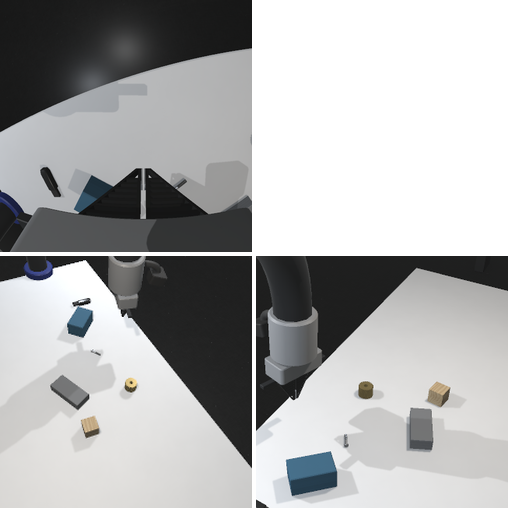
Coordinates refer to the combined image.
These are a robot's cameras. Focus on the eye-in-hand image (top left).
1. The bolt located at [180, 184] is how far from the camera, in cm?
19.9
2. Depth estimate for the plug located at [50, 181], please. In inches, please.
8.7
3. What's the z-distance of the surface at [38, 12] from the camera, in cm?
70.9
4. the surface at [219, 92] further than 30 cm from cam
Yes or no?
no
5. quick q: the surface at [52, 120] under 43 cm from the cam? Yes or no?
yes
